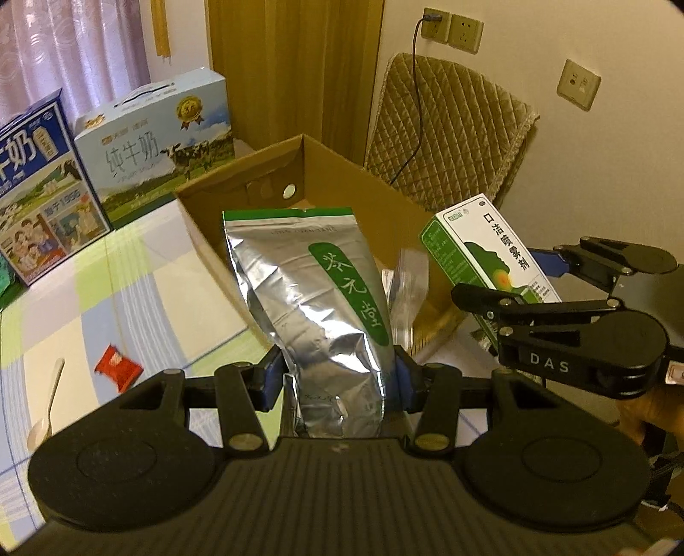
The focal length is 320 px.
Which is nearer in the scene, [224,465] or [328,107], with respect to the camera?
[224,465]

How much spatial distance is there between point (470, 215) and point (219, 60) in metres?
0.615

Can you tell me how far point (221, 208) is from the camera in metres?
0.430

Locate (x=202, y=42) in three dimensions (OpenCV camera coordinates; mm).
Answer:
(-293, -494, 501)

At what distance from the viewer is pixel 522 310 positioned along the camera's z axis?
0.148m

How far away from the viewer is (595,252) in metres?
0.171

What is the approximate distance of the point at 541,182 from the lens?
64.0 centimetres

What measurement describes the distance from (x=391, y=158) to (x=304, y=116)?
275 mm

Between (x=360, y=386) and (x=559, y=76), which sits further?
(x=559, y=76)

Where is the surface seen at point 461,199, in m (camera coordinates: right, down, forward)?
(0.309, -0.187, 0.754)

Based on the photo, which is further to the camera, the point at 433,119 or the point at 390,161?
the point at 390,161

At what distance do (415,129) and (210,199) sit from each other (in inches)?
23.44

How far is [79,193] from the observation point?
1.270 feet

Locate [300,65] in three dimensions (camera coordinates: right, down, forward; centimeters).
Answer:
(-9.7, -51.1, 66.1)

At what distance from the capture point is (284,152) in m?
0.442

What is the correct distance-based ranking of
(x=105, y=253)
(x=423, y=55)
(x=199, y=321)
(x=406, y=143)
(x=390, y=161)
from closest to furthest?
1. (x=199, y=321)
2. (x=105, y=253)
3. (x=423, y=55)
4. (x=406, y=143)
5. (x=390, y=161)

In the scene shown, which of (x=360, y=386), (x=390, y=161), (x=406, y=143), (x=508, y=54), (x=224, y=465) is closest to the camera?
(x=224, y=465)

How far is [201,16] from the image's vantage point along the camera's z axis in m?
0.449

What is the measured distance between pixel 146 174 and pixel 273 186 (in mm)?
236

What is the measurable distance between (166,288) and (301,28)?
0.637 metres

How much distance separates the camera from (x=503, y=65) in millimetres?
544

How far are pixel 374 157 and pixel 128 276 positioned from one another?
29.57 inches

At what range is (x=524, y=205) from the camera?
2.323 ft
